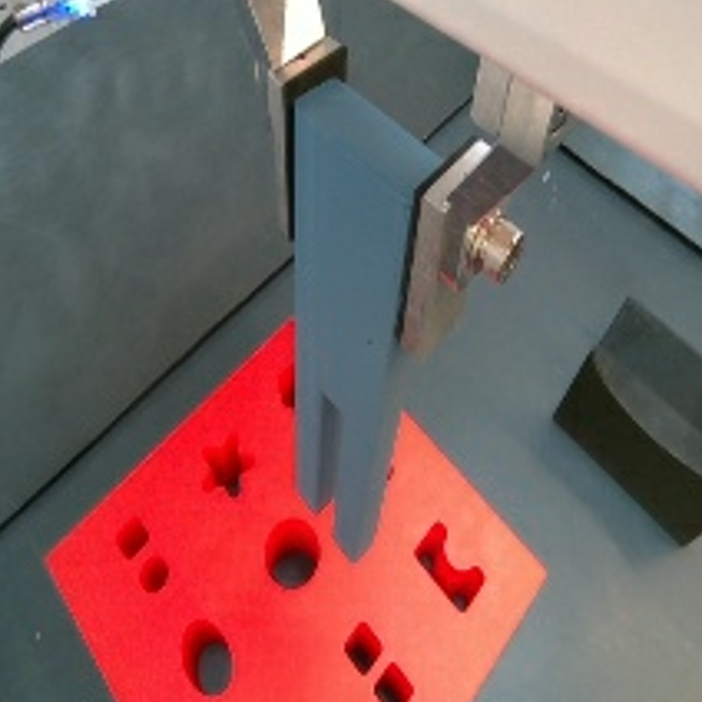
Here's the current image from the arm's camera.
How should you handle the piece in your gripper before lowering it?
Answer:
Hold it firmly upright and line up its prongs with matching holes.
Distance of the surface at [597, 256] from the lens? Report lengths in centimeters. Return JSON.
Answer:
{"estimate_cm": 52.1}
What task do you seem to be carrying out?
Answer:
Fitting a pronged piece into a board's holes
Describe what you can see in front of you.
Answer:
A metal gripper is holding a long blue-grey piece with two prongs at its lower end, above a red board with holes of various shapes. A dark block with a curved face rests on the grey surface to the right. A dark grey panel or surface fills the left side.
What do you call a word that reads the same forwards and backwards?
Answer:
A palindrome
